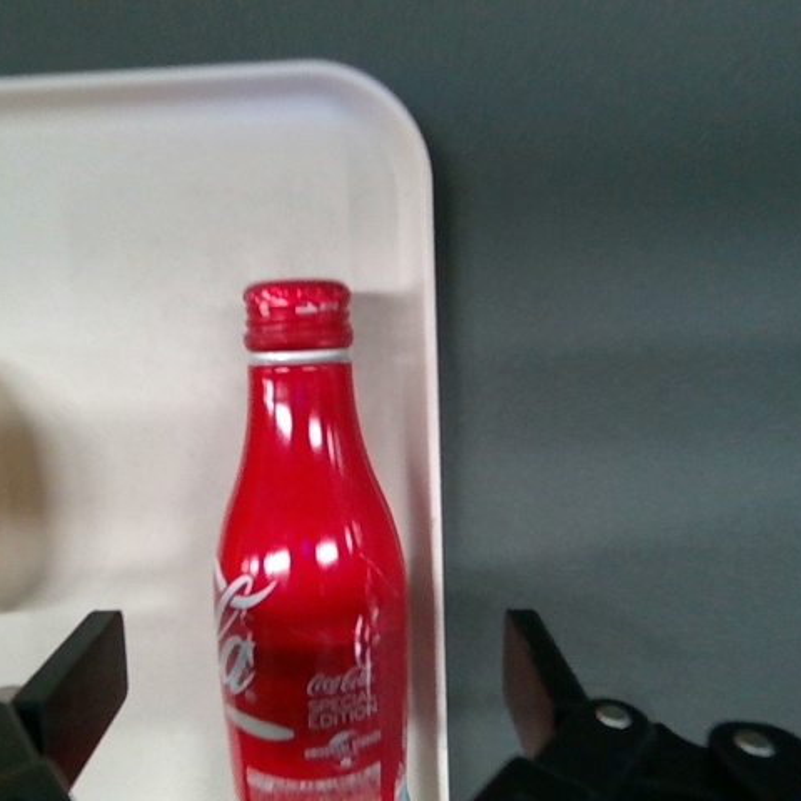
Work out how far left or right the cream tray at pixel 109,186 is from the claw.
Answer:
left by 64 mm
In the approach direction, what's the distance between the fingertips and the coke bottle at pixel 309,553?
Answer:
7 mm
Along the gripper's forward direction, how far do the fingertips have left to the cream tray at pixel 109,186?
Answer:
56 mm
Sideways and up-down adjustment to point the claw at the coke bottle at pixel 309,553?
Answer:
right by 0 mm, then up by 15 mm
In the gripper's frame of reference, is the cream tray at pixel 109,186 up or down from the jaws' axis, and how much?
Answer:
up by 113 mm
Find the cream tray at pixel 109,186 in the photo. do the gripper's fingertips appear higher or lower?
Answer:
lower
